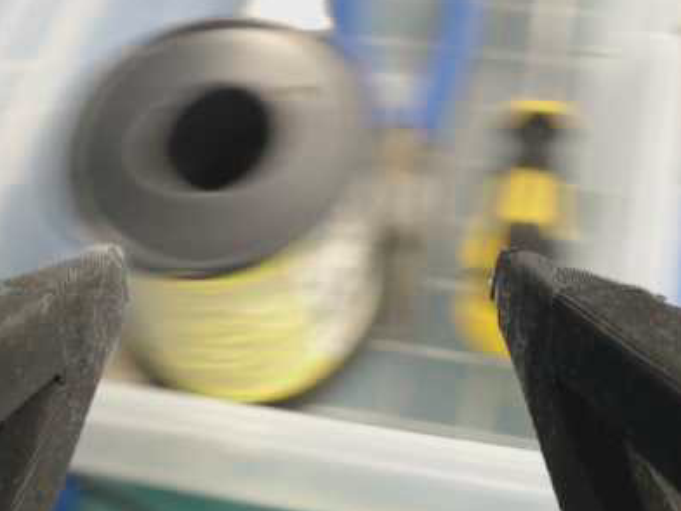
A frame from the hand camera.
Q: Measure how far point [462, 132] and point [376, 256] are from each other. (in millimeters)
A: roughly 69 mm
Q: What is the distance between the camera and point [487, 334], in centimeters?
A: I'd say 31.8 cm.
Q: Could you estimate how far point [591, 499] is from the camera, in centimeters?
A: It's roughly 13.3 cm from the lens.
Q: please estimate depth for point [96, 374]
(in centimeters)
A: 15.5 cm or so.
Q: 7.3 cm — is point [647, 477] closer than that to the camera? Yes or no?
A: no
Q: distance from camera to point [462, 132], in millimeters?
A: Point [462, 132] sits about 380 mm away.
